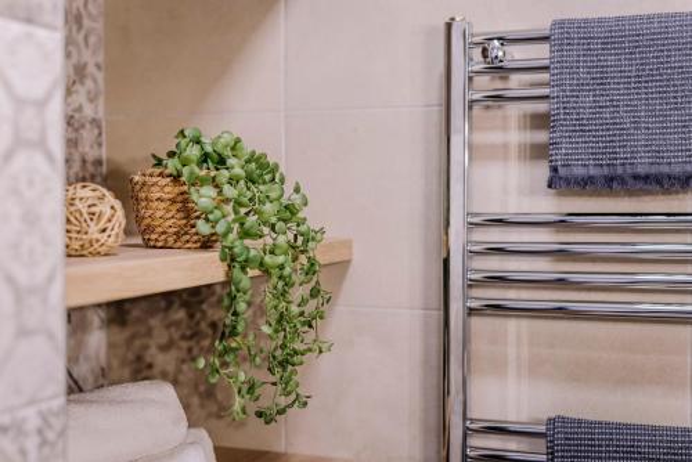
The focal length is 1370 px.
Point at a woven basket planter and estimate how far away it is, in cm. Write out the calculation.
Location: (165, 212)
Opposite edges: (137, 173), (193, 248)
Size in pixels = √((193 − 137)² + (248 − 173)²) = 94 px
Real size ≈ 13.3 cm
Distance = focal length × real size / size in pixels = 1370 × 13.3 / 94 = 193.8 cm
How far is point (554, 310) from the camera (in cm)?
214.4
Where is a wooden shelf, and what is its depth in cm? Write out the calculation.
Location: (157, 271)
Opposite edges: (65, 282), (350, 249)
Size in pixels = √((350 − 65)² + (282 − 249)²) = 287 px
Real size ≈ 36.1 cm
Distance = focal length × real size / size in pixels = 1370 × 36.1 / 287 = 172.3 cm
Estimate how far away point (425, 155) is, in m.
2.268
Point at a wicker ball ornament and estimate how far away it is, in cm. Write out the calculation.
Location: (93, 220)
Opposite edges: (86, 183), (98, 255)
Size in pixels = √((98 − 86)² + (255 − 183)²) = 73 px
Real size ≈ 9.6 cm
Distance = focal length × real size / size in pixels = 1370 × 9.6 / 73 = 180.2 cm
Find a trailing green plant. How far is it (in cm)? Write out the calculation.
Location: (266, 249)
Opposite edges: (227, 133), (283, 412)
Size in pixels = √((283 − 227)² + (412 − 133)²) = 285 px
Real size ≈ 40.4 cm
Distance = focal length × real size / size in pixels = 1370 × 40.4 / 285 = 194.2 cm
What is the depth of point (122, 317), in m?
2.477
